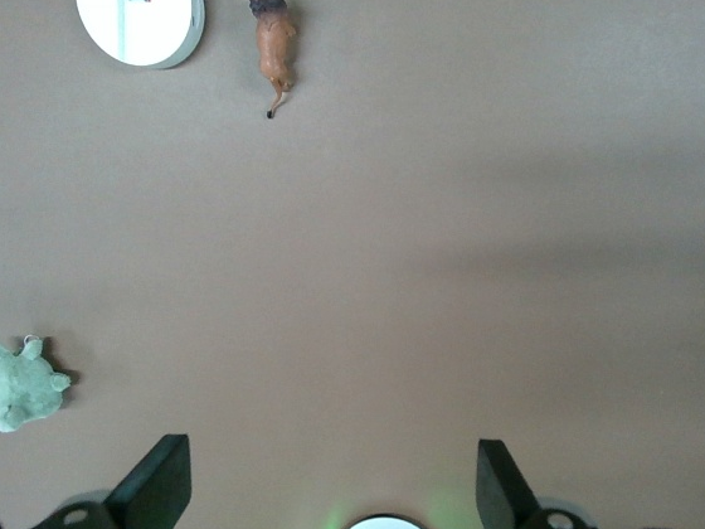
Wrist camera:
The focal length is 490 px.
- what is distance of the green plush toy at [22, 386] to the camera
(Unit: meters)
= 0.629
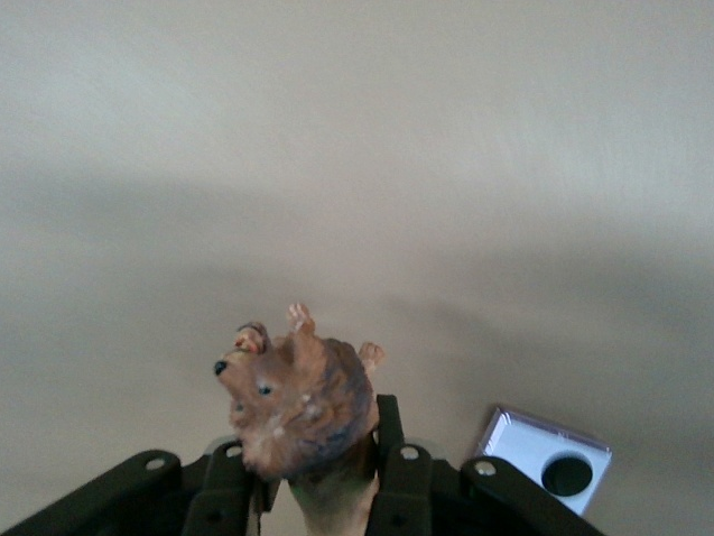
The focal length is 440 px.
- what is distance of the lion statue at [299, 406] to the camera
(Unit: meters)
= 0.096
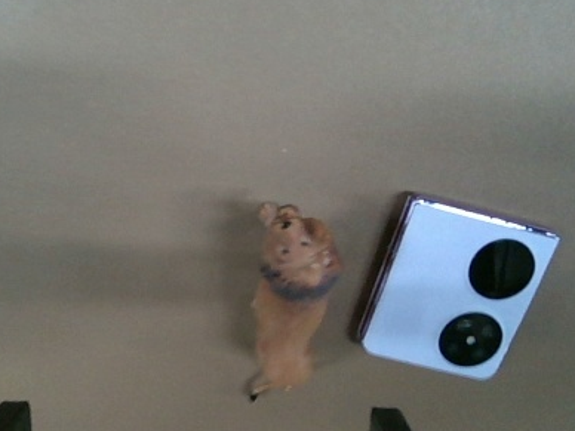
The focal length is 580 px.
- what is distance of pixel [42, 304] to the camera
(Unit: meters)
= 0.287
